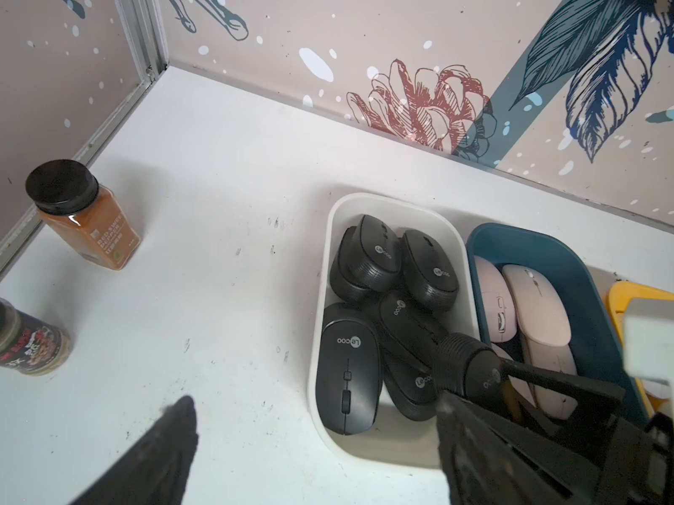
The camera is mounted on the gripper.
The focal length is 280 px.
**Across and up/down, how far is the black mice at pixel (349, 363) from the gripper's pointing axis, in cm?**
3.0 cm right and 10.6 cm down

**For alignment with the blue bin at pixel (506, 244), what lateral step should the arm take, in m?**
0.254 m right

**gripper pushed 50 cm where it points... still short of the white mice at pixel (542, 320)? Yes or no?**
No

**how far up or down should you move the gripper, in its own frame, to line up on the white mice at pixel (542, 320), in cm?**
13.2 cm down

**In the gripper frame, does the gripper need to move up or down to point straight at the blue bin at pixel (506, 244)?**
Down

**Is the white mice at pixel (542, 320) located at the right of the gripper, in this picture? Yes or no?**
Yes

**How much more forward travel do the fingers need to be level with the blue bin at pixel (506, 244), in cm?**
27.3 cm

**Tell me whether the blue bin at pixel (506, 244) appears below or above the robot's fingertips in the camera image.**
Above

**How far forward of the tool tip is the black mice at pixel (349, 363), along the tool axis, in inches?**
4.4 in

